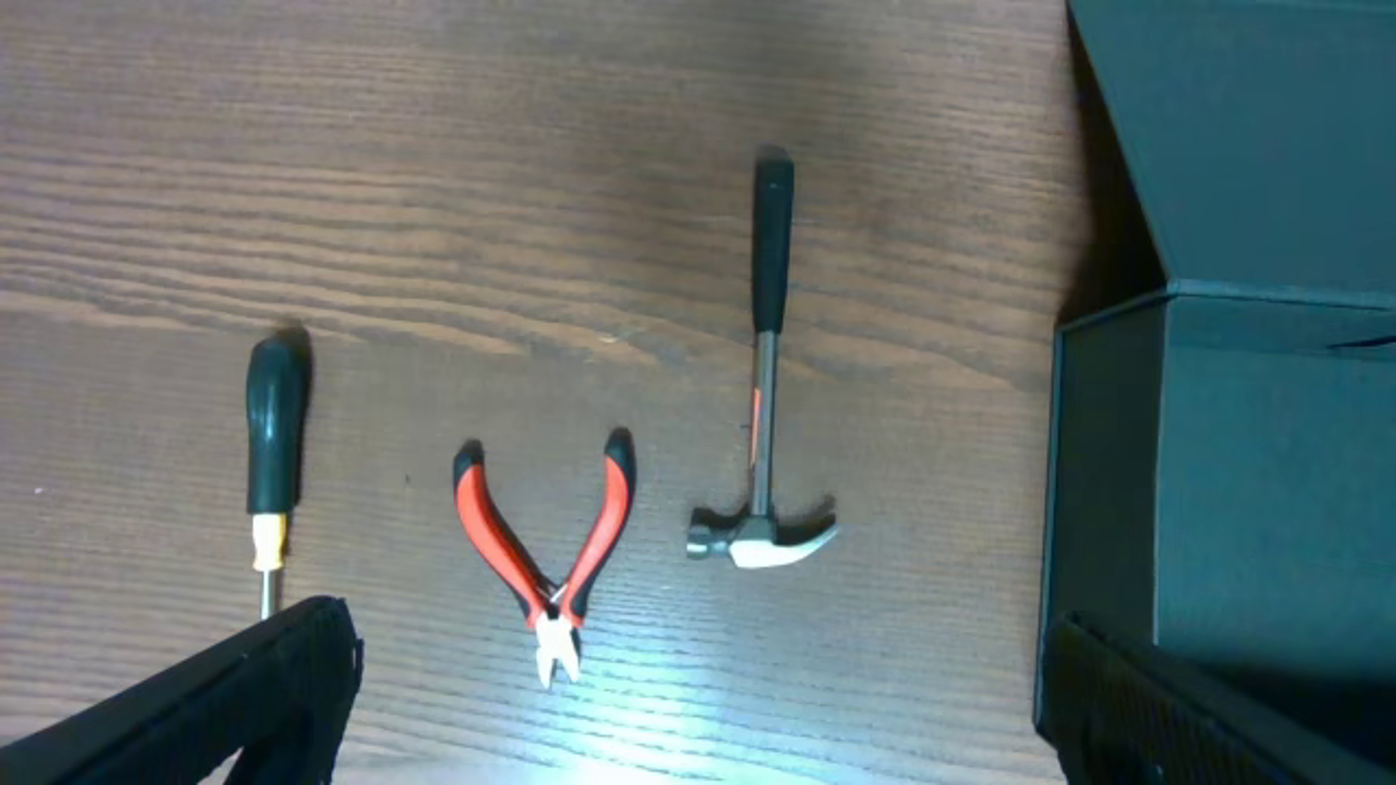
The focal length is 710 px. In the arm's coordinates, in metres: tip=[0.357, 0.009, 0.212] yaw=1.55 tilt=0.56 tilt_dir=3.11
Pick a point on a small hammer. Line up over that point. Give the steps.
Small hammer: pixel (744, 535)
Spot straight below the gripper: (696, 523)
Gap right in the picture ≈ 0.020 m
Gap up in the picture ≈ -0.005 m
Picture right, in the arm's axes = (cos(yaw), sin(yaw)) = (cos(1.55), sin(1.55)) = (0.021, 1.000)
Picture up, in the arm's axes = (-sin(yaw), cos(yaw)) = (-1.000, 0.021)
Move = gap right * picture right + gap up * picture up = 0.020 * (0.021, 1.000) + (-0.005) * (-1.000, 0.021) = (0.005, 0.020) m
Goal = tip + move = (0.357, 0.009) + (0.005, 0.020) = (0.362, 0.029) m
Distance to move = sqrt(0.005^2 + 0.020^2) = 0.021 m
Lined up before moving (within 0.02 m)? 0.021 >= 0.02, so no
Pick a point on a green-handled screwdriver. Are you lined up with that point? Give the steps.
Green-handled screwdriver: pixel (278, 369)
Spot straight below the gripper: (696, 523)
Gap right in the picture ≈ -0.181 m
Gap up in the picture ≈ 0.064 m
Picture right, in the arm's axes = (cos(yaw), sin(yaw)) = (cos(1.55), sin(1.55)) = (0.021, 1.000)
Picture up, in the arm's axes = (-sin(yaw), cos(yaw)) = (-1.000, 0.021)
Move = gap right * picture right + gap up * picture up = -0.181 * (0.021, 1.000) + 0.064 * (-1.000, 0.021) = (-0.068, -0.180) m
Goal = tip + move = (0.357, 0.009) + (-0.068, -0.180) = (0.289, -0.171) m
Distance to move = sqrt((-0.068)^2 + (-0.180)^2) = 0.192 m
Lined up (within 0.02 m)? 0.192 >= 0.02, so no
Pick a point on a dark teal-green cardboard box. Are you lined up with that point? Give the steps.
Dark teal-green cardboard box: pixel (1218, 546)
Spot straight below the gripper: (696, 523)
Gap right in the picture ≈ 0.232 m
Gap up in the picture ≈ -0.009 m
Picture right, in the arm's axes = (cos(yaw), sin(yaw)) = (cos(1.55), sin(1.55)) = (0.021, 1.000)
Picture up, in the arm's axes = (-sin(yaw), cos(yaw)) = (-1.000, 0.021)
Move = gap right * picture right + gap up * picture up = 0.232 * (0.021, 1.000) + (-0.009) * (-1.000, 0.021) = (0.014, 0.232) m
Goal = tip + move = (0.357, 0.009) + (0.014, 0.232) = (0.371, 0.241) m
Distance to move = sqrt(0.014^2 + 0.232^2) = 0.232 m
Lined up (within 0.02 m)? 0.232 >= 0.02, so no
